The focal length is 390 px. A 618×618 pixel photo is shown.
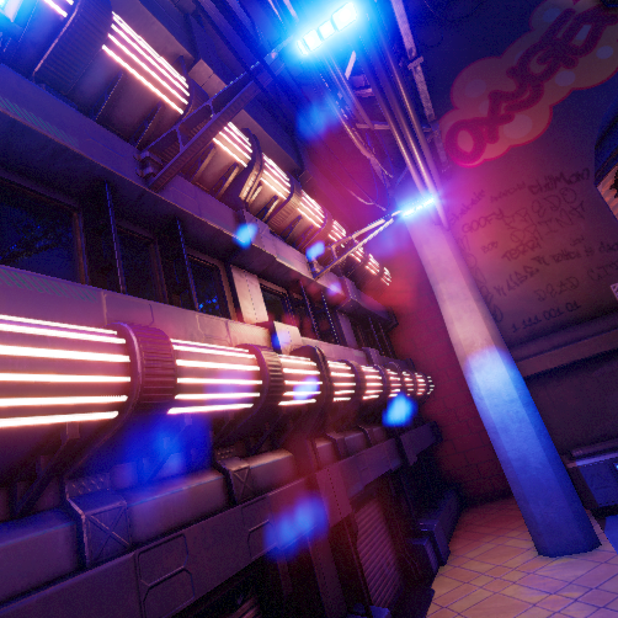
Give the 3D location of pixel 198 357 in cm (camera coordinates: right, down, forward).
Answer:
(-109, 48, 392)

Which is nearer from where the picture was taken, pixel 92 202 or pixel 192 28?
pixel 92 202

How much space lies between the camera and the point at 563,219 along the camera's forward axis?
12328 mm

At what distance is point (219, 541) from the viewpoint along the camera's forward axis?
154 inches

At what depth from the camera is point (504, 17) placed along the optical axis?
1433cm

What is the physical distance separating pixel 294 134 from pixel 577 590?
14805mm

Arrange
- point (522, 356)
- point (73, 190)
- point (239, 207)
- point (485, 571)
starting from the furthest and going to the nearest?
point (522, 356) > point (485, 571) > point (239, 207) > point (73, 190)

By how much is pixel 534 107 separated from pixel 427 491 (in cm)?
1303

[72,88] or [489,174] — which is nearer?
[72,88]

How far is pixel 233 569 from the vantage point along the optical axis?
12.9ft

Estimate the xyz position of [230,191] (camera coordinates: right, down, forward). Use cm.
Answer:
(-155, -232, 781)

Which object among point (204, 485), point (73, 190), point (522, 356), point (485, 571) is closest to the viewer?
point (204, 485)

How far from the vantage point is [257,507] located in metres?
4.59

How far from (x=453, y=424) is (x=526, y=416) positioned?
6.44m

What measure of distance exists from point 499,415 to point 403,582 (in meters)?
4.18

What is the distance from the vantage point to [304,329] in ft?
31.9

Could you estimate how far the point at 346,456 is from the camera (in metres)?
7.65

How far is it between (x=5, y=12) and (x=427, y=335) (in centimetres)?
1513

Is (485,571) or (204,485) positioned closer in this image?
(204,485)

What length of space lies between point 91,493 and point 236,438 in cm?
197

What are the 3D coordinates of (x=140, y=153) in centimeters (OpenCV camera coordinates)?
(-230, -213, 542)

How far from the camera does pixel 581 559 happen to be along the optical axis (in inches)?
292

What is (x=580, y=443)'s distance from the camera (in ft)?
35.4
